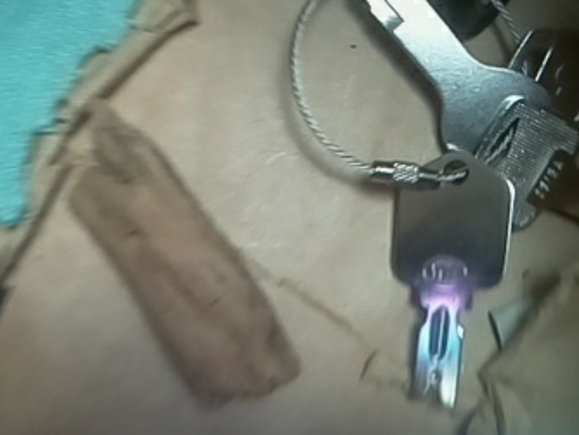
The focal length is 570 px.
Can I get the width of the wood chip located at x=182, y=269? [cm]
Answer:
2.2 centimetres.
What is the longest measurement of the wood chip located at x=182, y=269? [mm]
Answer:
63 millimetres.
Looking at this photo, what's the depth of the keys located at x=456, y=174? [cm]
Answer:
11.8 centimetres.
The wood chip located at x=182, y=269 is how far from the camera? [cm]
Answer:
11.4 centimetres.
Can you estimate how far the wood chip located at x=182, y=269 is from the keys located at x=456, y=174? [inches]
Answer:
2.4 inches.
